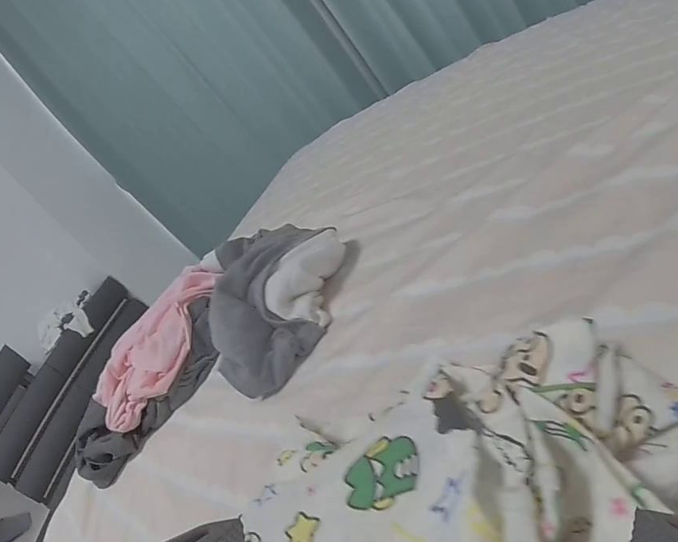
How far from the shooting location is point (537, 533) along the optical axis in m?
0.13

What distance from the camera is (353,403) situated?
350 mm

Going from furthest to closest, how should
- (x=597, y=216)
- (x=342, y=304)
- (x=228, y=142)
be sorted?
(x=228, y=142) → (x=342, y=304) → (x=597, y=216)

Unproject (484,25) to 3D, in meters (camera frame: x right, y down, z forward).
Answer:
(0.458, -0.854, 1.258)

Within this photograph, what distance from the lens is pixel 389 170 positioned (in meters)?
0.73

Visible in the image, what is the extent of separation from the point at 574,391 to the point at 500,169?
1.157 feet

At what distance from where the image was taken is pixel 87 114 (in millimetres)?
2128

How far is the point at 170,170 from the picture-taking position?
88.40 inches

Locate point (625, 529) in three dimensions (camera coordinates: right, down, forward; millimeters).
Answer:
(103, 95, 110)

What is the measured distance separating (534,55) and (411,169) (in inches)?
15.72

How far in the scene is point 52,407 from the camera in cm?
180.9

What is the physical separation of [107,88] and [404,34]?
5.058 feet

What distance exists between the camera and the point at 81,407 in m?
1.88

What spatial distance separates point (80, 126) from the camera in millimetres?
2211

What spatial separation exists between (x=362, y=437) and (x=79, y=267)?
8.281 ft

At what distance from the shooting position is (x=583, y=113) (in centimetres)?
44.6

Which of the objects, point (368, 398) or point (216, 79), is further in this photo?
point (216, 79)

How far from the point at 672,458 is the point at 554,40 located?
0.91 m

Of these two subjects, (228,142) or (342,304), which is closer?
(342,304)

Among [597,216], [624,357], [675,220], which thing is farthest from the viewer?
[597,216]

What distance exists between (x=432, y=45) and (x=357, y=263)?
3.900ft

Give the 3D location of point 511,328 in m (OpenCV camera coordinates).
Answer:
(0.128, 0.042, 0.288)

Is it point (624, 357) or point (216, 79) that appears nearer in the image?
point (624, 357)
